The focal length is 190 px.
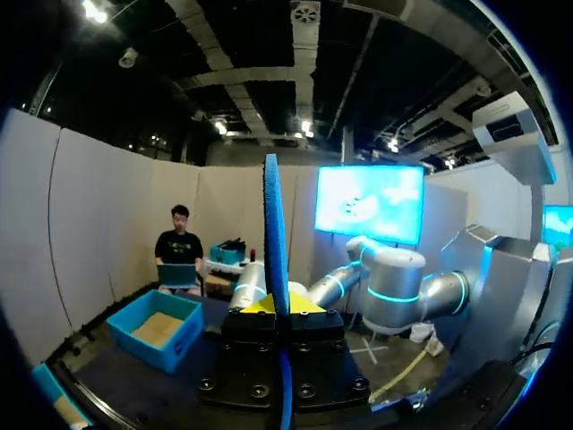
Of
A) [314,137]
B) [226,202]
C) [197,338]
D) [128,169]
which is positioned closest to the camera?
[197,338]

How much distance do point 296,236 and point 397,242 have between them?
122.5cm

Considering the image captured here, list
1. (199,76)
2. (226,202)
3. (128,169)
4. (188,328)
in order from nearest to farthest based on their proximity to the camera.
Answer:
1. (188,328)
2. (128,169)
3. (226,202)
4. (199,76)

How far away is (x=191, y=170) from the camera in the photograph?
8.535 feet

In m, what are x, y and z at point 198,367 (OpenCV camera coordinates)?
(-0.329, 0.562, 0.497)

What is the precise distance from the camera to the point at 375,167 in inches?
58.33

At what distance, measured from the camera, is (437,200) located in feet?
6.09

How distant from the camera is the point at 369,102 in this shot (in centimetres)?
374.2

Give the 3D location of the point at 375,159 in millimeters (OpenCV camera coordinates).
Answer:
(3013, -1984, 5581)

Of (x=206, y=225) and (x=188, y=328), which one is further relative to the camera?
(x=206, y=225)

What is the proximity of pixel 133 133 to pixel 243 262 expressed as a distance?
14.670 feet

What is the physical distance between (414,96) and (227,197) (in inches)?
183.80

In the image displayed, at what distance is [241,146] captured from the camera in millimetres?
6502

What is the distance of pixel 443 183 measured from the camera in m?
2.12

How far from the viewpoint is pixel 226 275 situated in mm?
2028

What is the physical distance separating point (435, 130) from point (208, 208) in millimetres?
6329

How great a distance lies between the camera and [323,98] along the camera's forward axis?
400.0cm

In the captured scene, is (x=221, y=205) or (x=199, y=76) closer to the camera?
(x=221, y=205)

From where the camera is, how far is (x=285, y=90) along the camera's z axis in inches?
149.77

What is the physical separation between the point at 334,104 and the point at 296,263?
13.498 feet

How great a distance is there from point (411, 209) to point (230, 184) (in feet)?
7.51

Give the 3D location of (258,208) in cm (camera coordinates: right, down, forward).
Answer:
(-36.0, -15.1, 253.1)

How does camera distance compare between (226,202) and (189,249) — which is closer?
(189,249)
